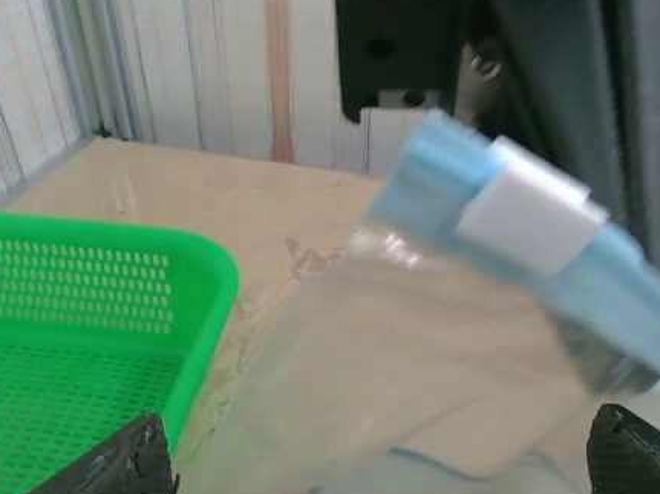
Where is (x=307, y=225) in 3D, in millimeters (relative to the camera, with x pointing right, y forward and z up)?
(-24, 639, 23)

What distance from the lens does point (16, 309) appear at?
49.6 centimetres

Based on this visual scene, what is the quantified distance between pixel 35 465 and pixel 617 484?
0.41m

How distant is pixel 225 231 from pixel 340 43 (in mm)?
506

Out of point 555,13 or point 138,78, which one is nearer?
point 555,13

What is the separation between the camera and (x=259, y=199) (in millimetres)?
679

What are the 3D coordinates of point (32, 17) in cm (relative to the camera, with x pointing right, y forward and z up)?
(-34.9, 71.3, 27.1)

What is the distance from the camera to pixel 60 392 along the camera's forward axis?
0.45 m

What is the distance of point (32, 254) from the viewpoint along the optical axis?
472mm

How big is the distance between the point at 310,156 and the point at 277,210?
17.9 cm

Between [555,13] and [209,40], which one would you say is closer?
[555,13]

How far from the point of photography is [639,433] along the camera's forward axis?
7.8cm

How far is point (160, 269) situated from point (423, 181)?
1.368ft

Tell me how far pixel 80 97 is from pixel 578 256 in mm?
844

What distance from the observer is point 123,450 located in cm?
8.3

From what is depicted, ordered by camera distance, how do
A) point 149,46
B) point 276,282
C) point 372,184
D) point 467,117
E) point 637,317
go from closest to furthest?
point 637,317 → point 467,117 → point 276,282 → point 372,184 → point 149,46

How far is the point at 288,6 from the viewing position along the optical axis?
708 mm

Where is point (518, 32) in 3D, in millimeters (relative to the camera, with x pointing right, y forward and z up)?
(32, 99, 37)

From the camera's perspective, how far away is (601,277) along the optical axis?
78mm

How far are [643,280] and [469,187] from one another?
1.21 inches

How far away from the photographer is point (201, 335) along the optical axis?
37.5cm

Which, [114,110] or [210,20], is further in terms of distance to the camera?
[114,110]

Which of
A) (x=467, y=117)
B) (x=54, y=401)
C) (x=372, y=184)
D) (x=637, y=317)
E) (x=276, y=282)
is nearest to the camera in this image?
(x=637, y=317)
